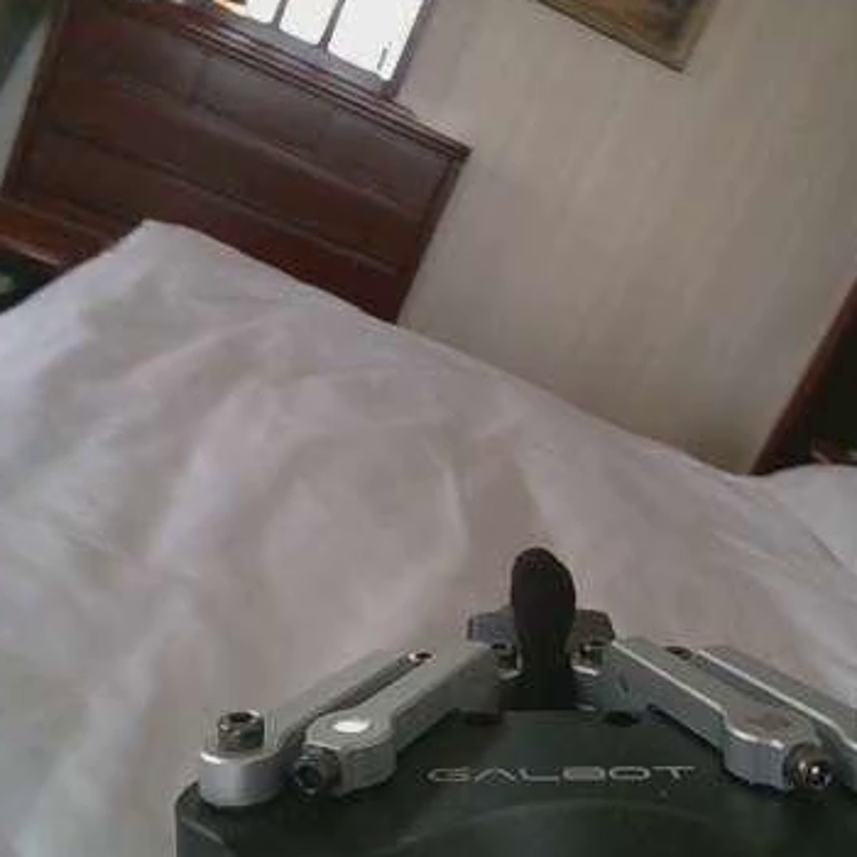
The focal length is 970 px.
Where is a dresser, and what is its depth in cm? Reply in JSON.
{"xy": [167, 118], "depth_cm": 263.5}
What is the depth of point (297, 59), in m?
2.90
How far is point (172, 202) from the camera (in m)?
2.70
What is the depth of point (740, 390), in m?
3.66
